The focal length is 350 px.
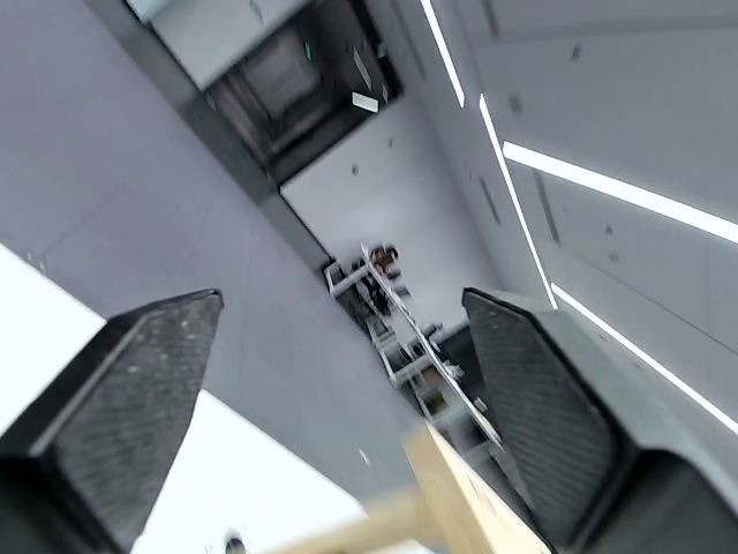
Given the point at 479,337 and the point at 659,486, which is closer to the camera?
the point at 659,486

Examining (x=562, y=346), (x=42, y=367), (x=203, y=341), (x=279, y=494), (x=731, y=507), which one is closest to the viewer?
(x=731, y=507)

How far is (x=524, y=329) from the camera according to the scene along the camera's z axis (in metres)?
0.07

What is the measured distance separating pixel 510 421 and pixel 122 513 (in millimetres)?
77

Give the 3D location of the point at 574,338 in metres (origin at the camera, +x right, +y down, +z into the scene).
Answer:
(0.039, 0.009, 0.065)

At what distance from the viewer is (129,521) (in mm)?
62

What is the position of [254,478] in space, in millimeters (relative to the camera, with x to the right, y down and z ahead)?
(-127, 221, 405)

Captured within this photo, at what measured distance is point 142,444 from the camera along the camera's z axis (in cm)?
6.6

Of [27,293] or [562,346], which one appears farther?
[27,293]

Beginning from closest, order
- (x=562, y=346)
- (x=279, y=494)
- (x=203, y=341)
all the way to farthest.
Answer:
1. (x=562, y=346)
2. (x=203, y=341)
3. (x=279, y=494)

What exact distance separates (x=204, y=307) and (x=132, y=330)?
0.03 meters

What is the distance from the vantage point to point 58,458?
0.05m

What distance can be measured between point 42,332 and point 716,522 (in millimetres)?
400

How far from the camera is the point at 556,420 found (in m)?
0.06

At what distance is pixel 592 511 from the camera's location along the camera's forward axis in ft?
0.18

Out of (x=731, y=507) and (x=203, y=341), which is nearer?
(x=731, y=507)

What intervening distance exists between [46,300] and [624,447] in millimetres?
415

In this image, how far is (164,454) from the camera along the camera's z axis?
0.07 meters

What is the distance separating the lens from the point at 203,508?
32.7cm

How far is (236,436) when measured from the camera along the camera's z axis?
1.378 ft

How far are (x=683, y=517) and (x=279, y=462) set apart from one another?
0.48 metres

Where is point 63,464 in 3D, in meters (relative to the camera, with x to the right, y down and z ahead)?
(-0.040, 0.024, 0.047)

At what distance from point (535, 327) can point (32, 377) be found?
0.35m
